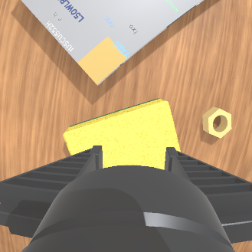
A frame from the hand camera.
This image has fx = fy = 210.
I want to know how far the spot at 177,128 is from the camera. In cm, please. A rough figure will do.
Roughly 25 centimetres.

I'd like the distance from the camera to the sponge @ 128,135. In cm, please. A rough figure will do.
It's about 21 centimetres away.

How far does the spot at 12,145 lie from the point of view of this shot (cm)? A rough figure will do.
24 centimetres, roughly.

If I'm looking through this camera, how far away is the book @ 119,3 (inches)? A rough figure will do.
Around 7 inches.

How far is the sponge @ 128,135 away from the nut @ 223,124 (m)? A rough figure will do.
Approximately 0.12 metres.

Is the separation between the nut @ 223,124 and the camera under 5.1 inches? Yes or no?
no

